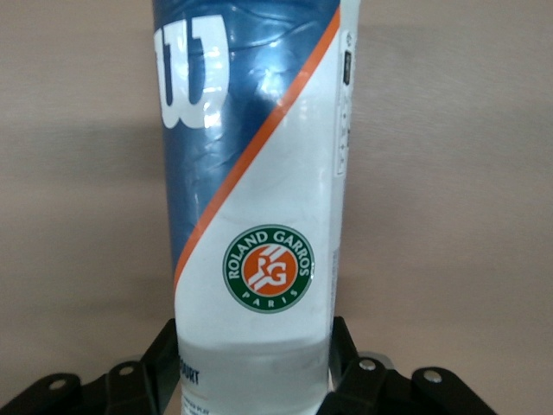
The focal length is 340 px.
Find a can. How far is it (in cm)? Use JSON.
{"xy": [256, 73], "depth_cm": 9.3}
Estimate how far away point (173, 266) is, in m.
0.122
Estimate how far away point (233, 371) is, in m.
0.118
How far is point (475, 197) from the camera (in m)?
0.173
